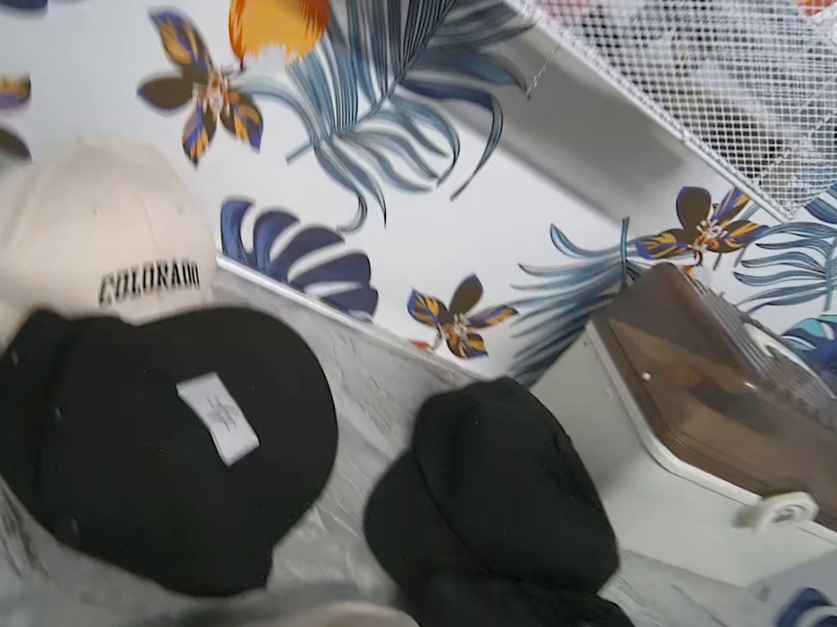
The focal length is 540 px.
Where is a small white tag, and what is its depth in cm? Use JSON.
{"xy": [203, 393], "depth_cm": 32.1}
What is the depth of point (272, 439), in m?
0.365
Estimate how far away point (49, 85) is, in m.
0.467
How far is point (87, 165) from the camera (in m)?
0.361
